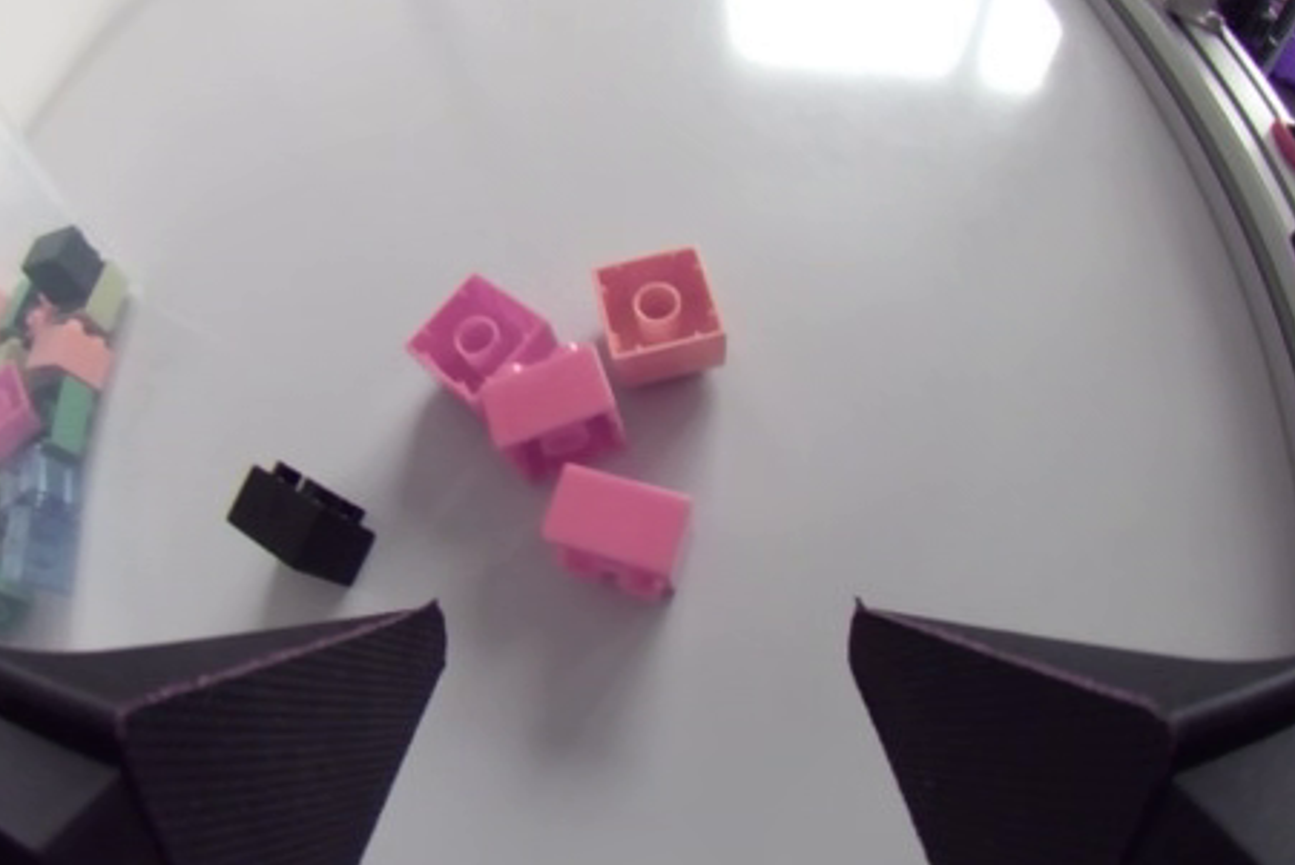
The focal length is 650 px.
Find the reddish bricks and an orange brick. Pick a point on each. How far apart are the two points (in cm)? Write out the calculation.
Reddish bricks: at (615, 524), depth ≈ 14.9 cm
Orange brick: at (658, 311), depth ≈ 18.4 cm
Gap in the image plane ≈ 5.8 cm
Depth gap = 18.4 - 14.9 = 3.5 cm
Straight-line distance = sqrt(gap in the image plane^2 + depth gap^2) = sqrt(5.8^2 + 3.5^2) = 6.8 cm
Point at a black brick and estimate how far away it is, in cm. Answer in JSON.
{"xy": [300, 521], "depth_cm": 15.7}
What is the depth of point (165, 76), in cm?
31.4
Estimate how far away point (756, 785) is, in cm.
15.4
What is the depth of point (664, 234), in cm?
21.2
